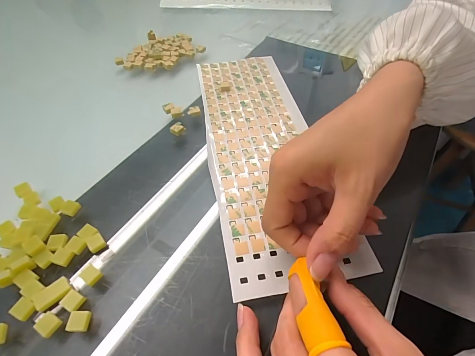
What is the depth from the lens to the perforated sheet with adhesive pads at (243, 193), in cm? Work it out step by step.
Edge pixels: (242, 58), (287, 291)
Physical size parallel to the image plane ≈ 22.9 cm
Apparent size = √((287 - 242)² + (291 - 58)²) = 237 px
Focal length ≈ 270 px
Distance from the camera = focal length · physical size / apparent size = 270 · 22.9 / 237 = 26.1 cm
